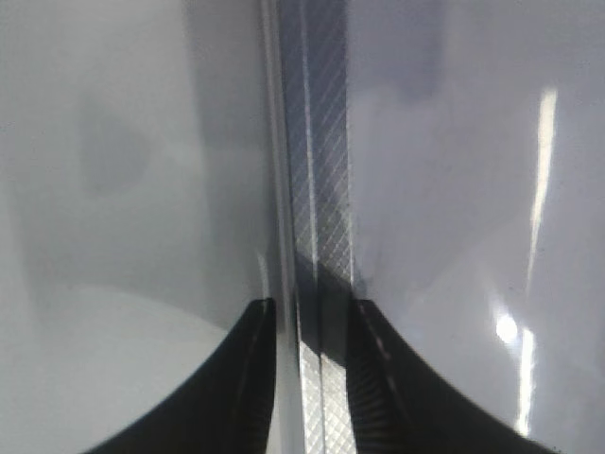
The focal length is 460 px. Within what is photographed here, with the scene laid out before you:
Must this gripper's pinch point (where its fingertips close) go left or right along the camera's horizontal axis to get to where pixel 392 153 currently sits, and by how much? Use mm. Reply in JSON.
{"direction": "right", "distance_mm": 21}

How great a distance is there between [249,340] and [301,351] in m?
0.03

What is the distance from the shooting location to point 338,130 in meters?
0.11

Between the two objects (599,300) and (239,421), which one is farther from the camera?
(599,300)

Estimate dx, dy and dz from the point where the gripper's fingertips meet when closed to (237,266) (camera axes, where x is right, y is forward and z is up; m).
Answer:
(-0.019, 0.001, 0.017)

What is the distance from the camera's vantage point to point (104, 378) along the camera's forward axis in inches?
4.78

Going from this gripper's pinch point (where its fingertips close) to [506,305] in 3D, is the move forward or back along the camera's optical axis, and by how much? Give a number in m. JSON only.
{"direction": "forward", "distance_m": 0.024}

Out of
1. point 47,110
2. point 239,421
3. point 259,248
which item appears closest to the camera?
point 239,421

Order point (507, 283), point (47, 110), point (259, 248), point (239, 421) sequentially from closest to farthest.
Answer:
point (239, 421)
point (47, 110)
point (259, 248)
point (507, 283)

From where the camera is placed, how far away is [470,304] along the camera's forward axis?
14.0 cm

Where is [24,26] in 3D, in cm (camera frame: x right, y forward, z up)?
(-5.6, 9.4, 3.7)

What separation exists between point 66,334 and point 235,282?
0.04 m

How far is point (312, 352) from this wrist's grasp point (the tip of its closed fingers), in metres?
0.007

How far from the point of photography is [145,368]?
123mm

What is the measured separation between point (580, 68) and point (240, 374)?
0.12 meters

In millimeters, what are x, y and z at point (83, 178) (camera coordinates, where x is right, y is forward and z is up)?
(-49, 106, 8)

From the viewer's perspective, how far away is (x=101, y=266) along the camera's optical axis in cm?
11.3

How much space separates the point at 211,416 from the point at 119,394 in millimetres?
67

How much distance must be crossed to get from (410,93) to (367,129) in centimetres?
1.4

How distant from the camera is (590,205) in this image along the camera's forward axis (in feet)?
0.47

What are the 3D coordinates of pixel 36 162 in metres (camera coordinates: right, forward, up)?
(-0.058, 0.102, 0.011)

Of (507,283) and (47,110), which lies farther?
(507,283)

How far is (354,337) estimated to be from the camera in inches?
4.15

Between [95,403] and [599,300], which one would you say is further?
[599,300]

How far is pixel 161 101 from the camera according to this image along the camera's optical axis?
0.10 metres

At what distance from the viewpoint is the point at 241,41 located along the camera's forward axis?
105 millimetres

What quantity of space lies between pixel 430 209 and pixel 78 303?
0.305ft
